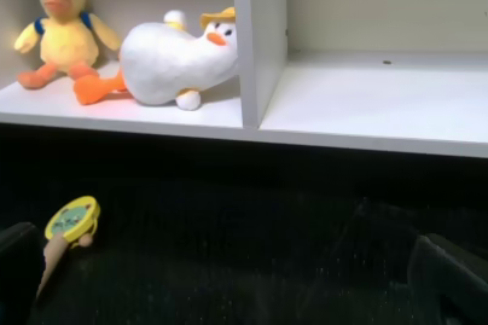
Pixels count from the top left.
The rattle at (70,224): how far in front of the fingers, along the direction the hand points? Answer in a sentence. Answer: In the pointing direction, the distance still to close between the jaws and the rattle at (70,224) is 17.5cm.
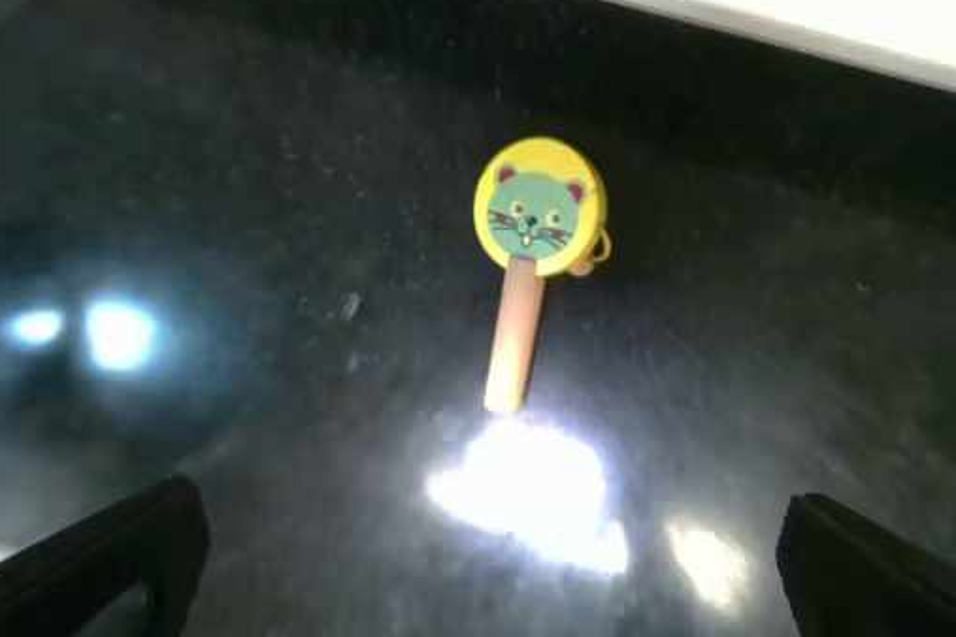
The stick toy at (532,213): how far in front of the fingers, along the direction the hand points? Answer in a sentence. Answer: In the pointing direction, the distance still to close between the jaws and the stick toy at (532,213) is 12.9cm.
